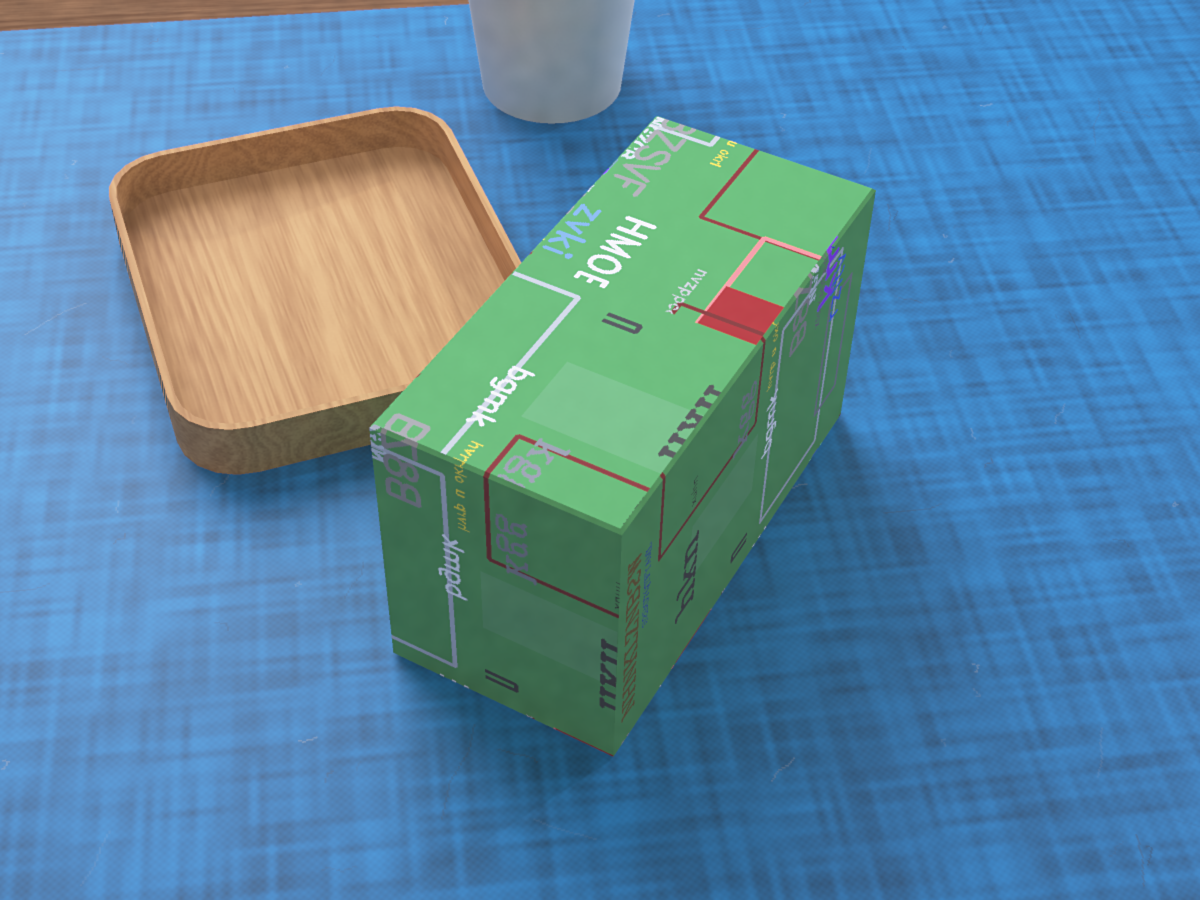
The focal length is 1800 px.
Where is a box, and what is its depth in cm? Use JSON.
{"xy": [619, 428], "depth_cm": 37.5}
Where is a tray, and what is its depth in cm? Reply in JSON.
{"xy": [303, 277], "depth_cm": 52.1}
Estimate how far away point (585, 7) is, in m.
0.547
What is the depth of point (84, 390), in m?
0.491
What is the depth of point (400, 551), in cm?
39.9
